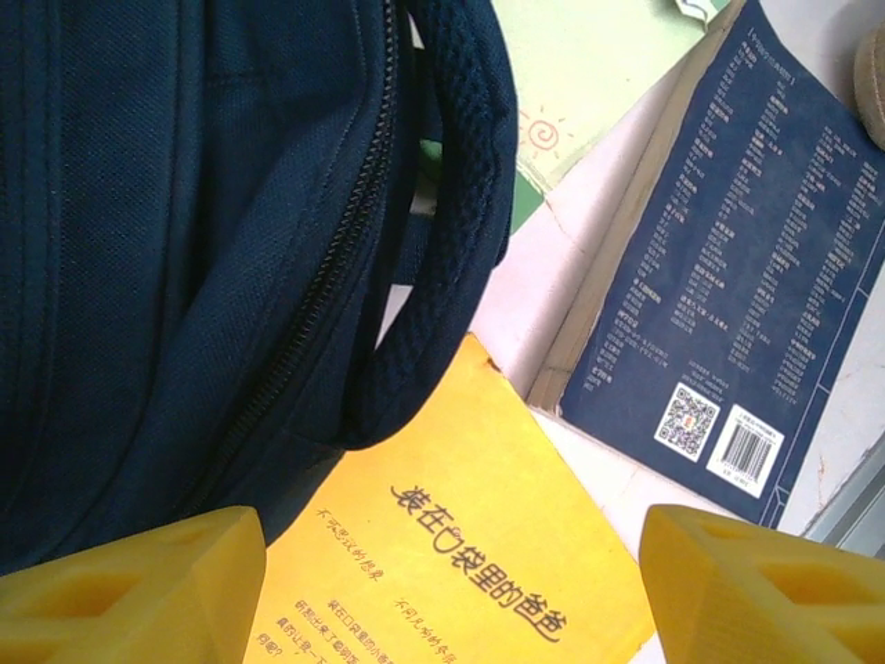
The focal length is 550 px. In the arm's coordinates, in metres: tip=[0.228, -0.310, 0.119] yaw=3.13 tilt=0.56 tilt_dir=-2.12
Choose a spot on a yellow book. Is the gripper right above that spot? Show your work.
Yellow book: pixel (470, 554)
Going straight down, the gripper lands at: (372, 448)
Offset right in the image ≈ 0.032 m
Offset up in the image ≈ -0.039 m
Image right, in the arm's axes = (cos(yaw), sin(yaw)) = (cos(3.13), sin(3.13)) = (-1.000, 0.012)
Image up, in the arm's axes = (-sin(yaw), cos(yaw)) = (-0.012, -1.000)
Move = offset right × image right + offset up × image up = 0.032 × (-1.000, 0.012) + (-0.039) × (-0.012, -1.000) = (-0.032, 0.039) m
Target = tip + move = (0.228, -0.310) + (-0.032, 0.039) = (0.196, -0.271) m
Length of the move = √((-0.032)² + 0.039²) = 0.050 m
Lined up (within 0.02 m)? 0.050 ≥ 0.02, so no
